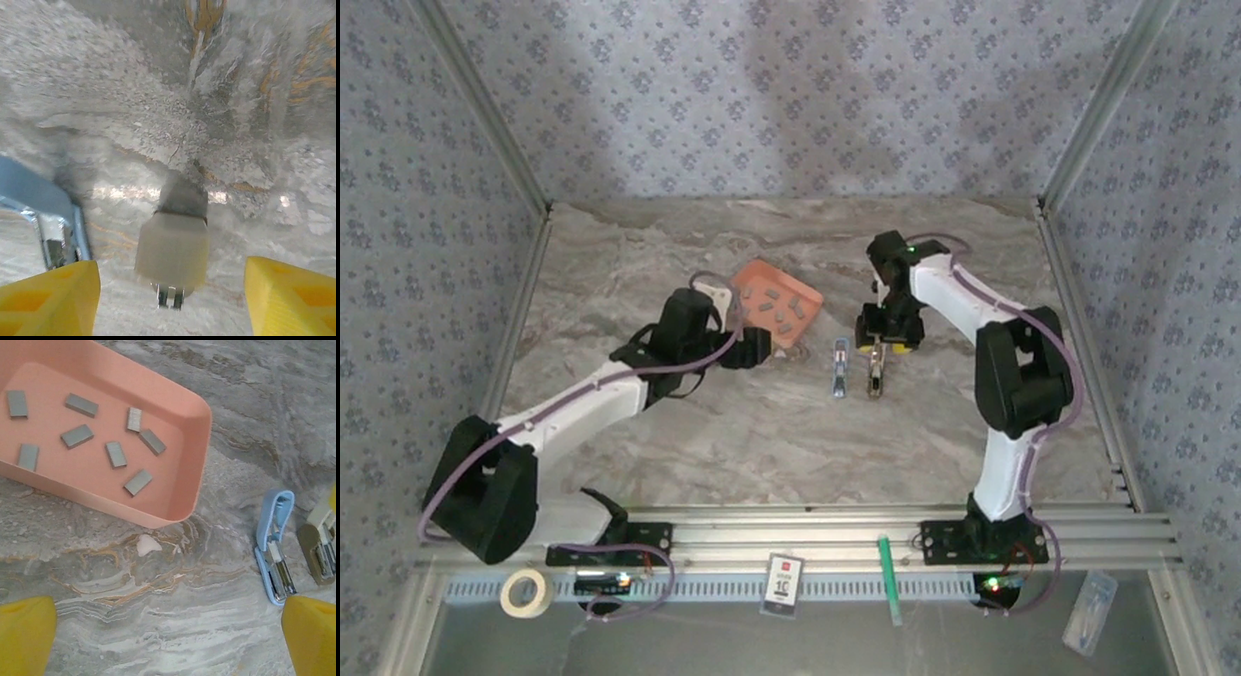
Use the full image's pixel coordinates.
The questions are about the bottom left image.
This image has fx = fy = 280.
the stapler located at <272, 550> observed depth (inches) = 10.3
the orange tray located at <197, 473> horizontal offset from tool tip (inches) = right 0.9
the orange tray located at <197, 473> approach depth from the fingertips (inches) = 5.9
required lateral move for the stapler located at <272, 550> = right
